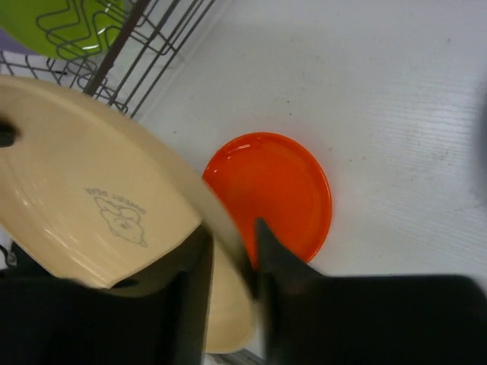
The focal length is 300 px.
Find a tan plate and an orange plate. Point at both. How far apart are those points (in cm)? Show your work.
Tan plate: at (99, 199), depth ~ 18.4 cm
Orange plate: at (262, 174), depth ~ 31.9 cm
Gap across the image ~ 11.0 cm
Depth gap = 31.9 - 18.4 = 13.5 cm
Distance = sqrt(gap across the image**2 + depth gap**2) = sqrt(11.0**2 + 13.5**2) = 17.4 cm
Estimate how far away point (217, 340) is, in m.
0.20
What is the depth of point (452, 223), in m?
0.25
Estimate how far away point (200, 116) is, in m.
0.36
